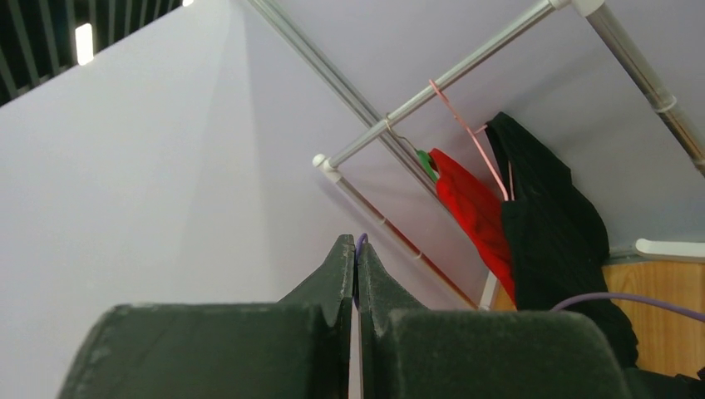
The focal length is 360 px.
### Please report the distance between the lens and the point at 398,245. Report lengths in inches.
The depth is 32.1 in.

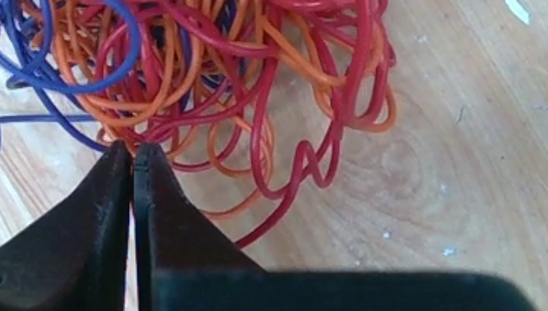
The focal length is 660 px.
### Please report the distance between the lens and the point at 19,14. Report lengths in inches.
The depth is 5.6 in.

